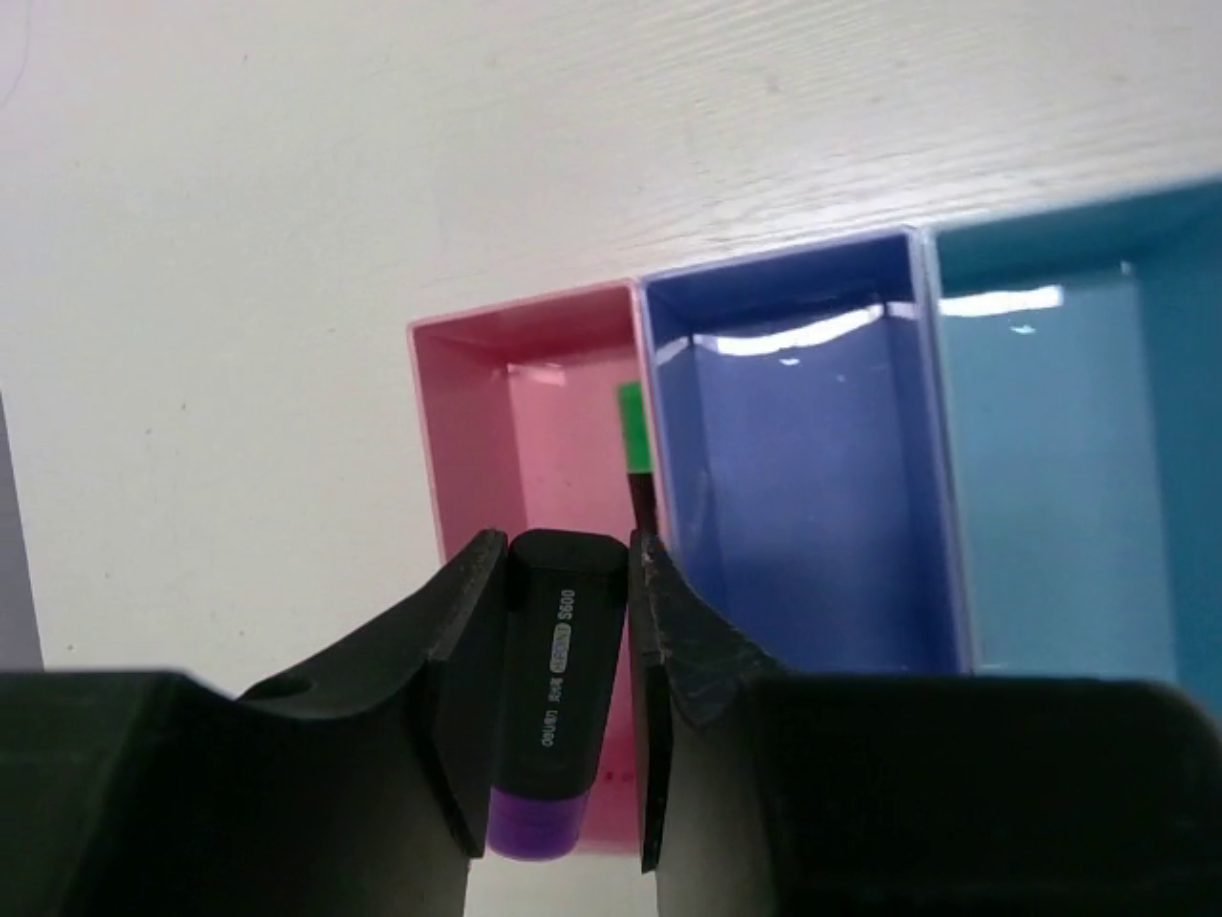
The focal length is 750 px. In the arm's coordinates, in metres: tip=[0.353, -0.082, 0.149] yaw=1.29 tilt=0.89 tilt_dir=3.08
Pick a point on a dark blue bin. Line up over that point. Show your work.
Dark blue bin: pixel (791, 358)
Going straight down, the gripper lands at: (569, 550)
Offset right in the picture ≈ 0.041 m
Offset up in the picture ≈ 0.052 m
Picture right, in the arm's axes = (cos(yaw), sin(yaw)) = (cos(1.29), sin(1.29)) = (0.277, 0.961)
Picture up, in the arm's axes = (-sin(yaw), cos(yaw)) = (-0.961, 0.277)
Move = offset right × picture right + offset up × picture up = 0.041 × (0.277, 0.961) + 0.052 × (-0.961, 0.277) = (-0.039, 0.054) m
Goal = tip + move = (0.353, -0.082) + (-0.039, 0.054) = (0.314, -0.028) m
Distance to move = √((-0.039)² + 0.054²) = 0.067 m
Lined up already (within 0.02 m)? 0.067 ≥ 0.02, so no
